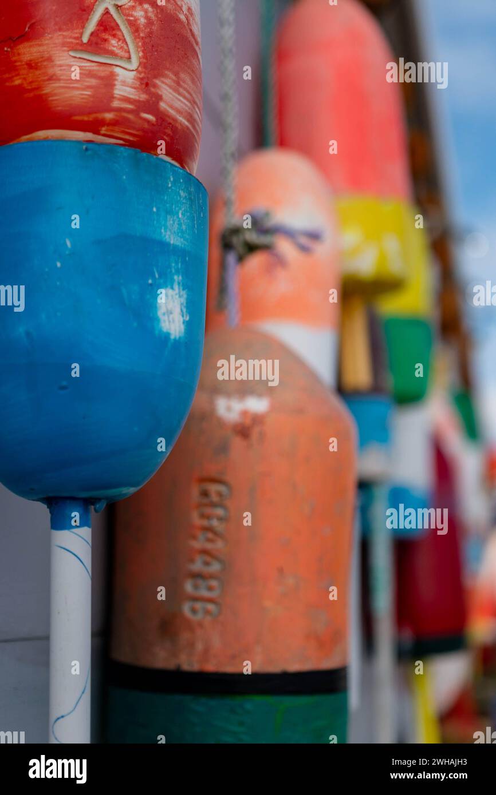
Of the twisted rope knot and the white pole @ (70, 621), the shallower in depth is the white pole.
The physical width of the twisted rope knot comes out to 4.4 cm.
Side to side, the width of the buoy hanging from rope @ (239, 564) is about 13.1 cm.
